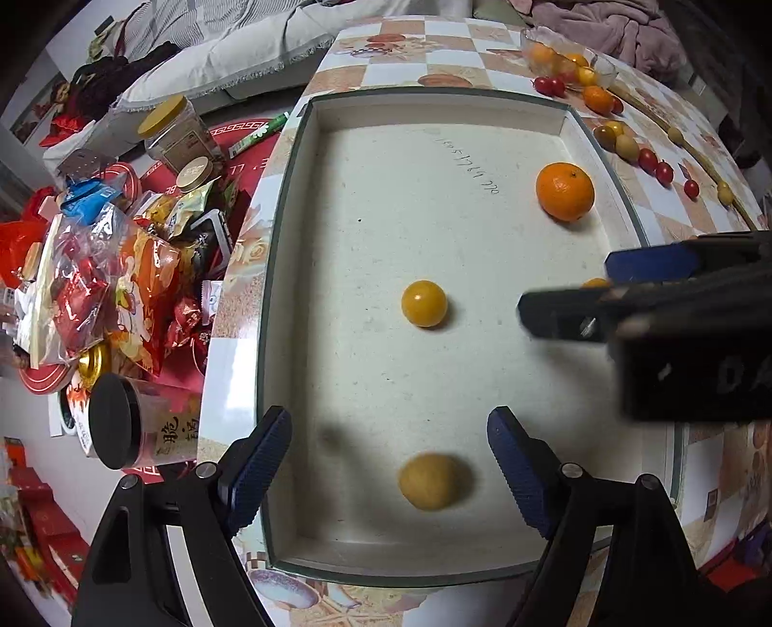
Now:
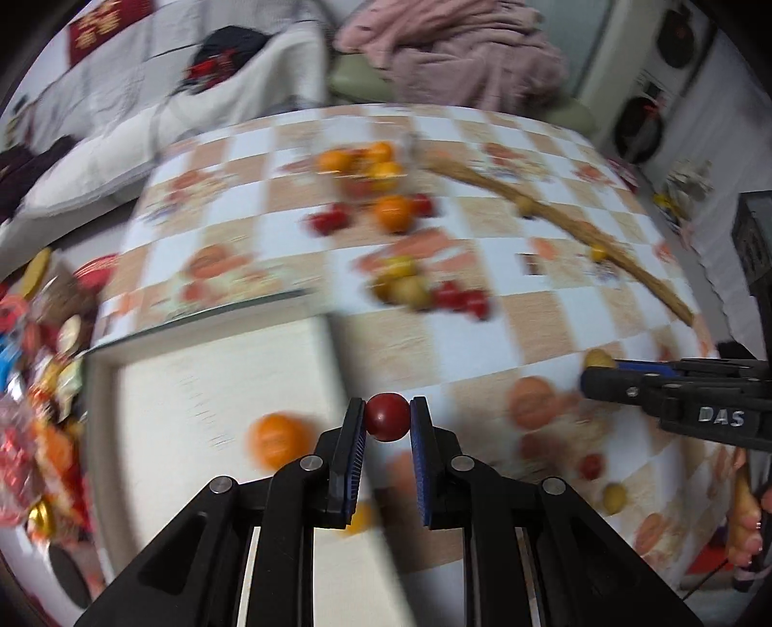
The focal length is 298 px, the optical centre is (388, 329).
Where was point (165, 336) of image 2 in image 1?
[425, 101]
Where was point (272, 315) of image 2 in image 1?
[533, 118]
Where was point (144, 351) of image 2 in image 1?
[383, 116]
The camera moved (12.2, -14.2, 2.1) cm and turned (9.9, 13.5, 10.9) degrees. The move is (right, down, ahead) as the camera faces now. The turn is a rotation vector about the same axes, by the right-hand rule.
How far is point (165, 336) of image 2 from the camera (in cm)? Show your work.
Same point in image 1: (425, 101)
Lens distortion: too large to triangulate
Estimated depth ≈ 17.9 cm
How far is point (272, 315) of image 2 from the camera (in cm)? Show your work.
Same point in image 1: (533, 118)
Lens distortion: too large to triangulate
Estimated depth ≈ 20.3 cm
